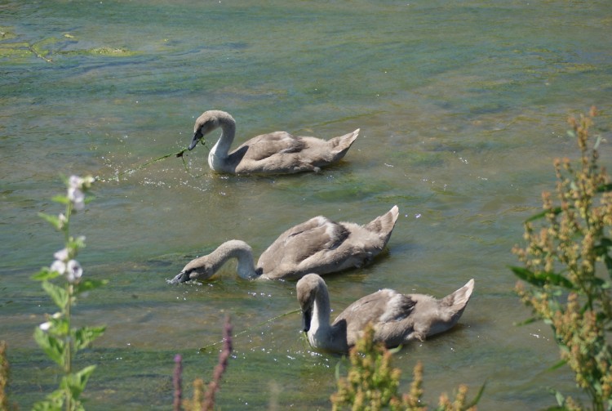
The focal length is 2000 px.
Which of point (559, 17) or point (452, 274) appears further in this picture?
point (559, 17)

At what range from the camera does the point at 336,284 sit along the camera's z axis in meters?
16.9

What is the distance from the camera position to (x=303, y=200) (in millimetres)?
20141

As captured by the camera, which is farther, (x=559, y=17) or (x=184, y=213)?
(x=559, y=17)

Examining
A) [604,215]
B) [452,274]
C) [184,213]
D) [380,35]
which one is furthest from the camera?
[380,35]

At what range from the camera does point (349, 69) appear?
28.1 m

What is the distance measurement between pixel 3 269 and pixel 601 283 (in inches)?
373

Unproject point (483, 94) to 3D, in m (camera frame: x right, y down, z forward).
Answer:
(2.29, -1.43, 25.70)

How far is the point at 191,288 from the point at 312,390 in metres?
3.72

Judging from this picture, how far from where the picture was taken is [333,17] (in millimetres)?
33312

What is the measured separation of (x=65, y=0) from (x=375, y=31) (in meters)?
6.88

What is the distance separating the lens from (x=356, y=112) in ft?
81.5

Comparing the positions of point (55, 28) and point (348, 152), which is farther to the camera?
point (55, 28)

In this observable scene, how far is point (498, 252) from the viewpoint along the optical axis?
17062 mm

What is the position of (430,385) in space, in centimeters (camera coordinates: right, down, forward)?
(80, 115, 1279)

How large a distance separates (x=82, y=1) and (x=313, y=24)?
17.1 ft

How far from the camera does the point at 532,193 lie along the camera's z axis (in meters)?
19.6

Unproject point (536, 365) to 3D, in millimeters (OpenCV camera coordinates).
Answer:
(1520, 1055, 13164)

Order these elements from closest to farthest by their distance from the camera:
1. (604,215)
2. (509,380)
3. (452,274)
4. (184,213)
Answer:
(604,215), (509,380), (452,274), (184,213)

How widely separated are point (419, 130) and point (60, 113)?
15.0 feet

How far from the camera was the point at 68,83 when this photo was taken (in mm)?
26969

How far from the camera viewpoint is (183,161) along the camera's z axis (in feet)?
74.0

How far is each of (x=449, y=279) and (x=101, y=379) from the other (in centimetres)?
440
